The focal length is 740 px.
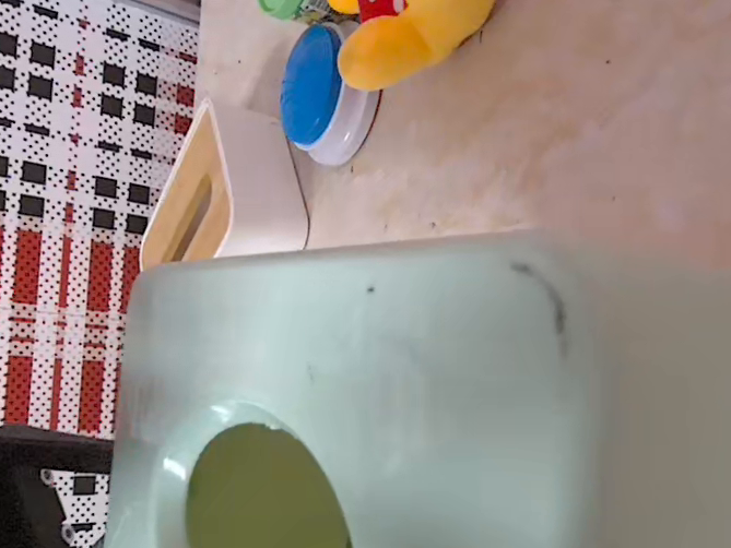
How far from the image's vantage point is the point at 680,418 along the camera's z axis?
8.7 centimetres

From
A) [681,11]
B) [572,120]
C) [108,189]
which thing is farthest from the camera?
[108,189]

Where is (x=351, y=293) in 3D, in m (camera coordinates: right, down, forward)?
(-0.002, 0.003, 0.116)

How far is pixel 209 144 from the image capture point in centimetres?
56.1

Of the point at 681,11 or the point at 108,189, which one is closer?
the point at 681,11

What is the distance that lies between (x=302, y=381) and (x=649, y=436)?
61mm

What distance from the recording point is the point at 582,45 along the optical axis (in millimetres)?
343

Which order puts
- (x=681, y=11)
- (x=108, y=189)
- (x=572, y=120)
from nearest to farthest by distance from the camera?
(x=681, y=11), (x=572, y=120), (x=108, y=189)

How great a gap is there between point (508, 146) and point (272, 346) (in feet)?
0.87

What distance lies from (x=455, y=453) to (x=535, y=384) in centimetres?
1.5

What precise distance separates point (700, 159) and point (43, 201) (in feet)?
2.13

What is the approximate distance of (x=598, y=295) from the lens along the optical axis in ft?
0.28

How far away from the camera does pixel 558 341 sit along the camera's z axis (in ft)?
0.27

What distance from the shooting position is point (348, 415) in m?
0.11

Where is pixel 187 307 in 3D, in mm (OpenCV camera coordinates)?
(-42, 8, 176)

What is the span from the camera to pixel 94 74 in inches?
31.10

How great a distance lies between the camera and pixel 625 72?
321mm

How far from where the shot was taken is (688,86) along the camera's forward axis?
0.29 meters

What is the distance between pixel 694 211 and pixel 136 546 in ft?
0.75

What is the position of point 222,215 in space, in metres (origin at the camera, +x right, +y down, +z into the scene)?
(-0.099, -0.035, 0.522)

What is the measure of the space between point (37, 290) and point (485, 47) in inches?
21.06
